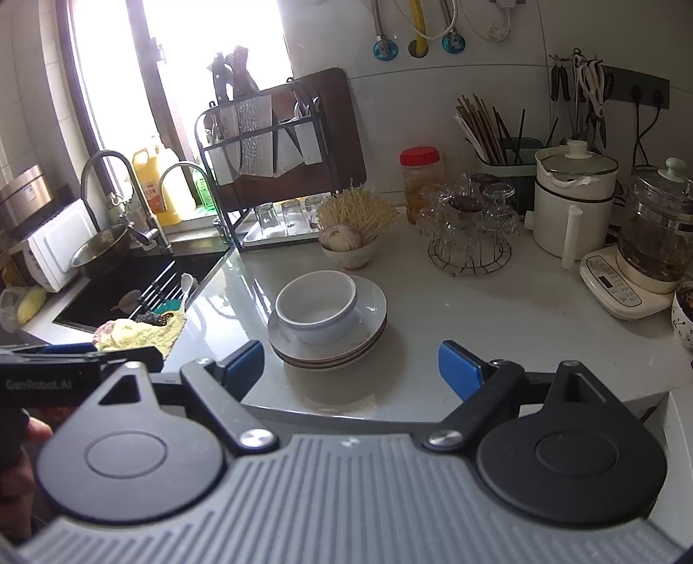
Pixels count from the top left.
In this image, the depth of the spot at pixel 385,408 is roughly 15 inches.
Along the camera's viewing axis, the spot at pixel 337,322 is 17 inches out.
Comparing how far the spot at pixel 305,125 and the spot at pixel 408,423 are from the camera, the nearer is the spot at pixel 408,423.
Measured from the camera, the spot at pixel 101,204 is 44 inches away.
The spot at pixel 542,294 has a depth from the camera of 18 inches.
